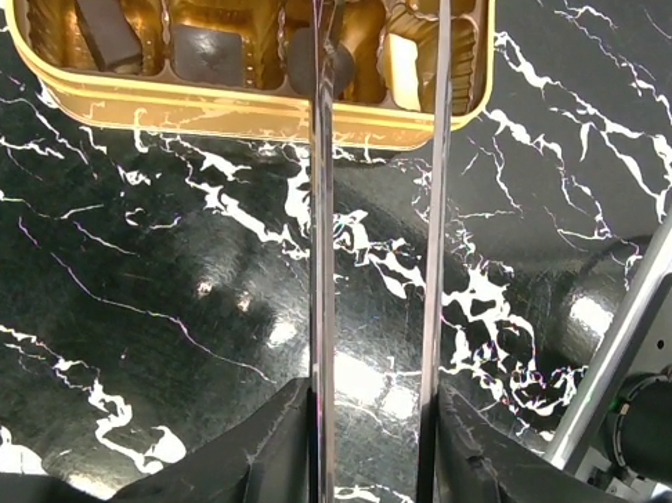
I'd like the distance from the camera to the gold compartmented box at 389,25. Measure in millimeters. The camera sees the gold compartmented box at 389,25 at a depth of 231 millimetres.
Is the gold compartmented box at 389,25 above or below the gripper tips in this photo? In the photo, the gold compartmented box at 389,25 is above the gripper tips.
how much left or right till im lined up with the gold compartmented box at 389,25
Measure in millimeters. To line the gripper up with the gold compartmented box at 389,25, it needs to move 4 millimetres right.
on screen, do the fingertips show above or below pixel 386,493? The fingertips appear above pixel 386,493 in the photo.
